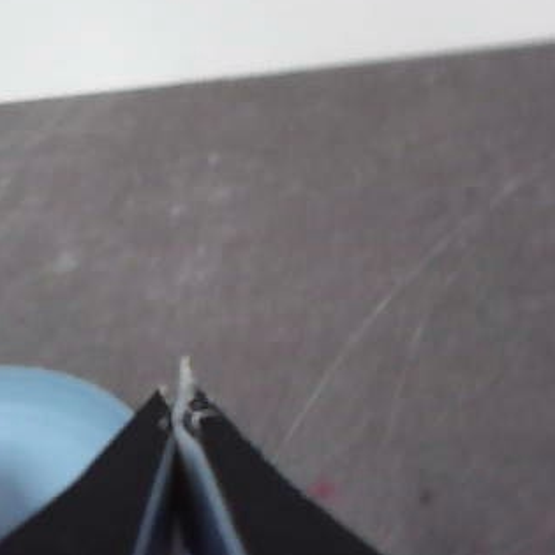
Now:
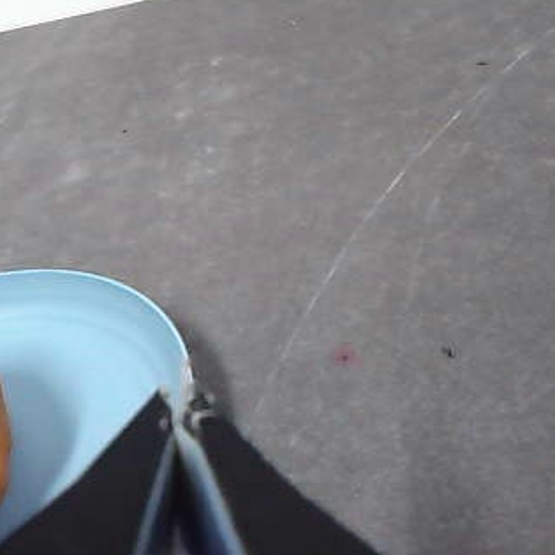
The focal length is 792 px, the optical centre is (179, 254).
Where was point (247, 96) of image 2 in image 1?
[242, 198]
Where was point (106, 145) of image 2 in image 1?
[100, 235]
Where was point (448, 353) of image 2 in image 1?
[425, 499]
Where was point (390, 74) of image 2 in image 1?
[381, 193]
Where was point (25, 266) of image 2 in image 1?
[9, 357]
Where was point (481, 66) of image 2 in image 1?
[470, 194]
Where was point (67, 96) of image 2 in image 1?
[65, 178]
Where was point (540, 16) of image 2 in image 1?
[527, 150]
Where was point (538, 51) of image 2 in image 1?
[524, 186]
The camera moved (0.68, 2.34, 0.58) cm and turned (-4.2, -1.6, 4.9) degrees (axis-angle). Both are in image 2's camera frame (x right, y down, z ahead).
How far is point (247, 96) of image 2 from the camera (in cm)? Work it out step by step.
Match in image 1: (242, 198)
Lens distortion: small
Corrected for the turn = (242, 198) rotated by (4.2, 1.6, -4.9) degrees = (257, 133)
Disparity in y = 133 - 96 = 37 px
Pixels from centre = 133 - 254 = -121 px
Depth = (focal length × move down - pixels from centre × move ahead) / disparity = (792 × 2.34 - (-121) × 0.58) / 37 = (1853.28 - (-70.18)) / 37 = 1923.46 / 37 = 52.0 cm
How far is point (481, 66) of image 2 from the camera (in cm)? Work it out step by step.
Match in image 1: (470, 194)
Lens distortion: small
Corrected for the turn = (470, 194) rotated by (4.2, 1.6, -4.9) degrees = (489, 108)
Disparity in y = 108 - 66 = 42 px
Pixels from centre = 108 - 254 = -146 px
Depth = (focal length × move down - pixels from centre × move ahead) / disparity = (792 × 2.34 - (-146) × 0.58) / 42 = (1853.28 - (-84.68)) / 42 = 1937.96 / 42 = 46.1 cm
